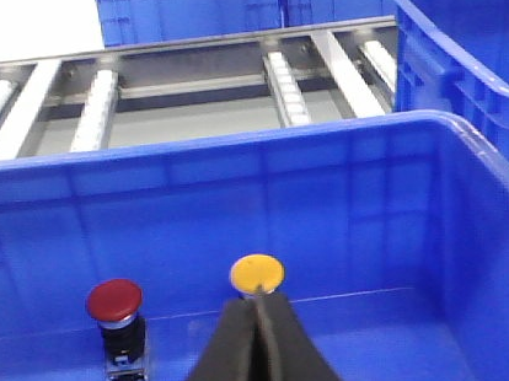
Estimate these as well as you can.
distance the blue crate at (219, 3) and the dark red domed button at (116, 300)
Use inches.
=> approx. 44.9 in
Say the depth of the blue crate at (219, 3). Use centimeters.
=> approx. 144.8 cm
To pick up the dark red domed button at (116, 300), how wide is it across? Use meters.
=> approx. 0.038 m
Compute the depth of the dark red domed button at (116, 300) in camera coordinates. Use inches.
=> approx. 16.7 in
